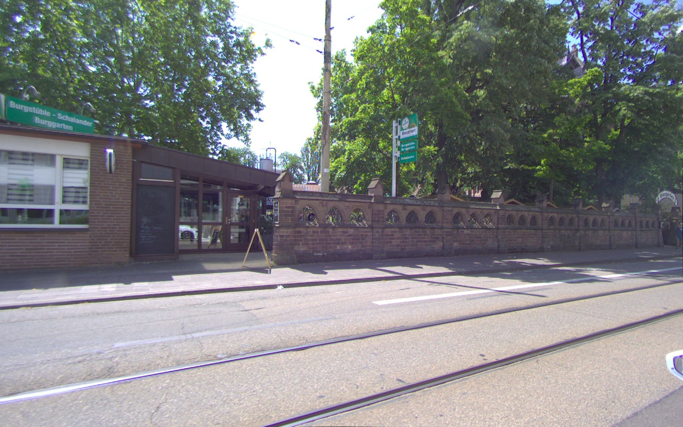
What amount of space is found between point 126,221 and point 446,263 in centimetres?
1000

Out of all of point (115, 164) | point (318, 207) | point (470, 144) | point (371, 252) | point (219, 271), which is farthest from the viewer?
point (470, 144)

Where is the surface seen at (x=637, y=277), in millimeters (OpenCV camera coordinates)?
(8402, 1681, 10025)

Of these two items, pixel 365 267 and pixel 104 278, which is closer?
pixel 104 278

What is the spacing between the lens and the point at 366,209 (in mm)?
12637

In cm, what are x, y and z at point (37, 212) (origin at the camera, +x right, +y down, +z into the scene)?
(-1113, -13, 1269)

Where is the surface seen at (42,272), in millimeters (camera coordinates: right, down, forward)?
(-6921, 1251, 8042)

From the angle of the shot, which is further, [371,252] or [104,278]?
[371,252]

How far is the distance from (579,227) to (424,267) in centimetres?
1409

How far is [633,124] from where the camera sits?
2799 centimetres

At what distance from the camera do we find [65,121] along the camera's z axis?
10079mm

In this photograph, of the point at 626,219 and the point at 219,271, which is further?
the point at 626,219

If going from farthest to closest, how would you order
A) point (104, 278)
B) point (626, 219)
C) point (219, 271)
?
point (626, 219) → point (219, 271) → point (104, 278)

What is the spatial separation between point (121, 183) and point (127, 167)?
0.51 meters

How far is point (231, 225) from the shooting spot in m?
13.8

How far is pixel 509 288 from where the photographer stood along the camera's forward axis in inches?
311

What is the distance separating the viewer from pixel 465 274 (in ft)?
33.5

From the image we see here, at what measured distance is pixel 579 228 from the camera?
65.3 ft

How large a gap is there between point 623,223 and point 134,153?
27.7 m

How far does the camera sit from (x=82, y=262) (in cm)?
931

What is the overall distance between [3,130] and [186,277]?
5853mm

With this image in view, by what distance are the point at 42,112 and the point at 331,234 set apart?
878 centimetres

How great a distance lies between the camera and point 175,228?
10762 millimetres
